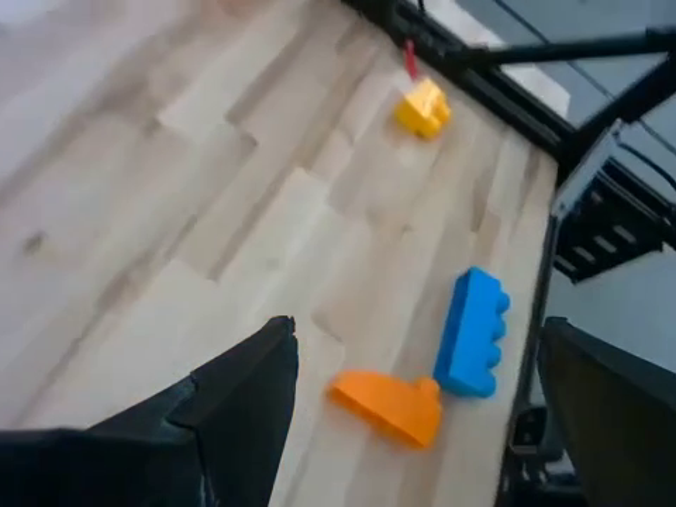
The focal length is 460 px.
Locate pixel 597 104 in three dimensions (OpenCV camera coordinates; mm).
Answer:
(1516, -868, 2529)

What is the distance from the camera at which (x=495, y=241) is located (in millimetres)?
548

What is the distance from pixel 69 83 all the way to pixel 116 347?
0.794 feet

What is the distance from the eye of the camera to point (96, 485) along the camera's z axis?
4.2 centimetres

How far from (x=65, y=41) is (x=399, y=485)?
49.7 centimetres

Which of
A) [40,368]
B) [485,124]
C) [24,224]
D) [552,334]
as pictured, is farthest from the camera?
[485,124]

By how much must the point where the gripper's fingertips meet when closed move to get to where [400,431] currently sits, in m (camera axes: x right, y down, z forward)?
(0.033, 0.129, 0.269)

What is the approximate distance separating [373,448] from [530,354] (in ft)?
0.726

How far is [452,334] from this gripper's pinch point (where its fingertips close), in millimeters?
355

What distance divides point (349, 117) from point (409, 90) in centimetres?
11.5

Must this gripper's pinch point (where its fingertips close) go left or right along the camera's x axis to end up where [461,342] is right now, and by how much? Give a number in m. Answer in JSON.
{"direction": "right", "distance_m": 0.100}

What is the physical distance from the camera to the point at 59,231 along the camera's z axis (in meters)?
0.371

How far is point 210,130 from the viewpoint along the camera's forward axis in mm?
459

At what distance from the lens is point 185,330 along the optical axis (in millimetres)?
374

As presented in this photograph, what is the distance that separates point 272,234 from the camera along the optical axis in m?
0.438

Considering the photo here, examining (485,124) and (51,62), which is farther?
(485,124)

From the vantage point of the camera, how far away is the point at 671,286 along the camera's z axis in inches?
84.98

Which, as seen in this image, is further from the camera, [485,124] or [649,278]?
[649,278]

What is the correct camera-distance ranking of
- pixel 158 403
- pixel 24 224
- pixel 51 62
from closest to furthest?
pixel 158 403
pixel 24 224
pixel 51 62

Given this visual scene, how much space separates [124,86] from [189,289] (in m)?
0.207

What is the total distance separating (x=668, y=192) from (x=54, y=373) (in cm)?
89.1

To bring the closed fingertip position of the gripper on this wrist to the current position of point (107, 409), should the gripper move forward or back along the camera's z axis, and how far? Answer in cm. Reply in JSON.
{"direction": "forward", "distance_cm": 22.6}

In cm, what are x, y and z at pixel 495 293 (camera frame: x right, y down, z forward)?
(16.8, 4.3, 47.3)

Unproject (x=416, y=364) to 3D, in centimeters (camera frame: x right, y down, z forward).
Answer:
(7.7, 10.8, 43.8)

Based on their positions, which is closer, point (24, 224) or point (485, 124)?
point (24, 224)

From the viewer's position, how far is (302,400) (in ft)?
1.263

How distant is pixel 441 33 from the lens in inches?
25.44
